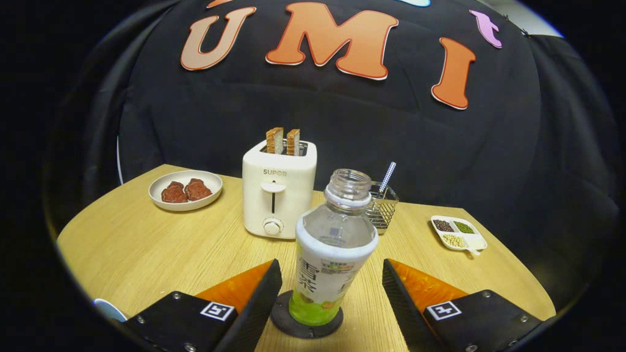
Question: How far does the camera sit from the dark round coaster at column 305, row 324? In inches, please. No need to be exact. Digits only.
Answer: 6

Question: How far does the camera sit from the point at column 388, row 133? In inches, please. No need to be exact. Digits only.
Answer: 20

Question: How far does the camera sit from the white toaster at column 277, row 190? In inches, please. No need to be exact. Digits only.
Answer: 11

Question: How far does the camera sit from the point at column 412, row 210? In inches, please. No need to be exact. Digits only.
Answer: 20

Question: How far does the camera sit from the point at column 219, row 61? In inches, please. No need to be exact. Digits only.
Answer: 19

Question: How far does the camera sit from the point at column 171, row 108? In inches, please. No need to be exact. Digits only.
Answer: 22

